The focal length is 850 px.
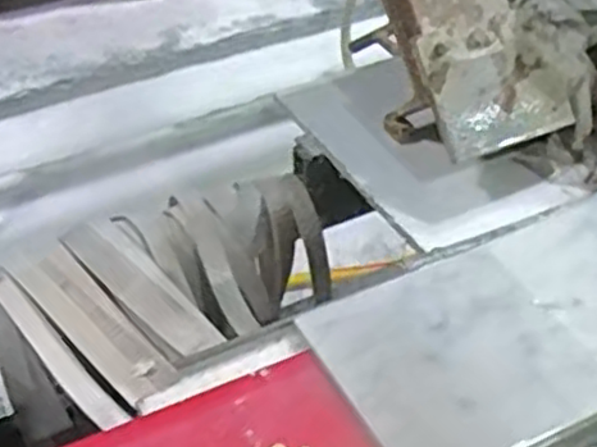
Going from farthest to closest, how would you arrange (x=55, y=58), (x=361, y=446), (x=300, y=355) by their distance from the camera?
(x=55, y=58) → (x=300, y=355) → (x=361, y=446)

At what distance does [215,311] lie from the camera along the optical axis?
4.261 feet

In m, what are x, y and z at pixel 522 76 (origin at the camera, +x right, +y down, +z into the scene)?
(0.253, -0.167, 0.965)

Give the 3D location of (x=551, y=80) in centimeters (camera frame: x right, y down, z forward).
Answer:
(28.8, -16.4, 97.2)

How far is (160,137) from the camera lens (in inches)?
92.64

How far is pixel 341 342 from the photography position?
28.69 inches

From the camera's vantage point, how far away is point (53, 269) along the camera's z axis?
1168 millimetres

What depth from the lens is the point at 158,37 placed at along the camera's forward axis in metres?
2.79

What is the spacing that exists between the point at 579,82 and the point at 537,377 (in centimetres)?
43.0

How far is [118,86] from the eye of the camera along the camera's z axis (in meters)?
2.71

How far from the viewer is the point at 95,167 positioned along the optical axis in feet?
7.60

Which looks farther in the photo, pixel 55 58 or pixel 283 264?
pixel 55 58

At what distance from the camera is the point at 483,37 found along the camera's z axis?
0.96 m

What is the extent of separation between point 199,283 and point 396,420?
669 millimetres

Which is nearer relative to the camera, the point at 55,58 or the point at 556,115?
the point at 556,115

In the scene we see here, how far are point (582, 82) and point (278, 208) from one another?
0.53 metres

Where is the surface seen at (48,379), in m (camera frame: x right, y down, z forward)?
(-0.372, 0.232, 1.253)

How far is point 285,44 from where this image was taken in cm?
285.0

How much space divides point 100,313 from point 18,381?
0.21 meters

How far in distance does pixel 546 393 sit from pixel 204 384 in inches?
11.11

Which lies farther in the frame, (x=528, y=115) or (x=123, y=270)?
(x=123, y=270)

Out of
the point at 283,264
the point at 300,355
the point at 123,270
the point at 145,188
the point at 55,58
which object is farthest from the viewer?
the point at 55,58

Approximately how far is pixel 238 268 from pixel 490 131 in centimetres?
54.4
